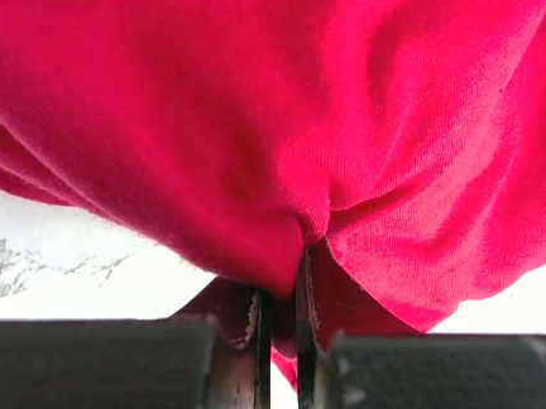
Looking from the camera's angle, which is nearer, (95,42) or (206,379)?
(206,379)

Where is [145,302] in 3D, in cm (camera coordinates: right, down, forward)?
(-3.7, 2.8, 14.9)

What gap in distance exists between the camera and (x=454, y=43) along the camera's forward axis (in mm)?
114

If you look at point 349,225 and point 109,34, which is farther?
point 349,225

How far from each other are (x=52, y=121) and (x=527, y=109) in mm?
138

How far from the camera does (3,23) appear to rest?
78 millimetres

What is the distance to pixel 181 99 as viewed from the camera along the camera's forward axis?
0.098 meters

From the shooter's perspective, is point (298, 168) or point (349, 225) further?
point (349, 225)

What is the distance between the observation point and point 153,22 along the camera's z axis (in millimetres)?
92

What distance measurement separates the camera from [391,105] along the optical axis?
11.4 cm

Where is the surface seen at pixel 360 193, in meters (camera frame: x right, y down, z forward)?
(0.022, -0.003, 0.122)

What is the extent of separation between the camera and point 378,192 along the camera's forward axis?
0.420 ft

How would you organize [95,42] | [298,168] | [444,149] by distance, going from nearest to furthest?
1. [95,42]
2. [298,168]
3. [444,149]

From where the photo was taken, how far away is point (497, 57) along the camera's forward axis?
0.390 ft

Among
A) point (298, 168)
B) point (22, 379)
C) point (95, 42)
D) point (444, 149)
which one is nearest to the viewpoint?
point (22, 379)

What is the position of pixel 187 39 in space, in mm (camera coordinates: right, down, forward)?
(-17, -32, 96)

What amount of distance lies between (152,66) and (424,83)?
6.3cm

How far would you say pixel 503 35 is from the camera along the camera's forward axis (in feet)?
0.381

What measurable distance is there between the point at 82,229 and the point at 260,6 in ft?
0.229

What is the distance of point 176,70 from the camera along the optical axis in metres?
0.096

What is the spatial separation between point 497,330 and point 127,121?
26.7 centimetres

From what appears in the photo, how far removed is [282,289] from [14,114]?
0.179 feet
